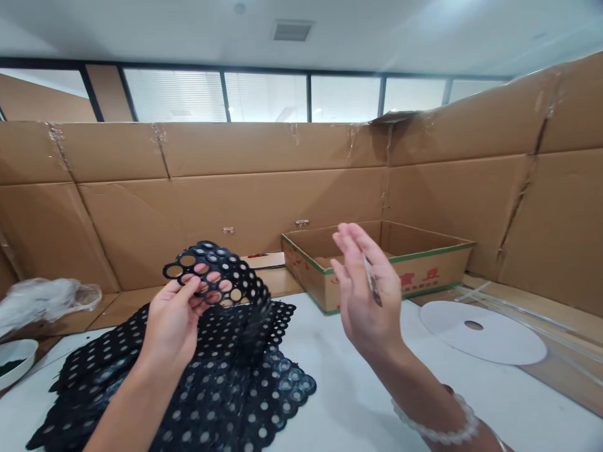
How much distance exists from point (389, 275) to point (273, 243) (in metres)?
0.523

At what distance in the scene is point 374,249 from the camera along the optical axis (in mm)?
220

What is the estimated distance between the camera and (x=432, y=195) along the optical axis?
640 mm

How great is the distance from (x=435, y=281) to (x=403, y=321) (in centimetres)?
16.8

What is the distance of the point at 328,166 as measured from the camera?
664mm

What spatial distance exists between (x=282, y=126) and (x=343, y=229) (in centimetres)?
50.5

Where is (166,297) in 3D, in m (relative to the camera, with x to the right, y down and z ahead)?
(-0.158, 0.111, 0.213)

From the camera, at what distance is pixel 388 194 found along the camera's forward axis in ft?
2.559

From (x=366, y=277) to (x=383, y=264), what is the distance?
0.033 meters

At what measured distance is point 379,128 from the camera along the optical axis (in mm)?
670

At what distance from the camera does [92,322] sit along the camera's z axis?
424 millimetres

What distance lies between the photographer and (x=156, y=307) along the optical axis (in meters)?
0.201

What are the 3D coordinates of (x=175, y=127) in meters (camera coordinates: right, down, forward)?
(-0.317, -0.328, 0.455)

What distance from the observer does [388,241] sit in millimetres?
816

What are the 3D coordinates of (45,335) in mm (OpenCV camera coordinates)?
(-579, 333, 373)

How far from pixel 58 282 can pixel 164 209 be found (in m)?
0.368

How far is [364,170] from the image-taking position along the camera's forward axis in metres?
0.717

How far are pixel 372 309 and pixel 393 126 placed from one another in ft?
2.461
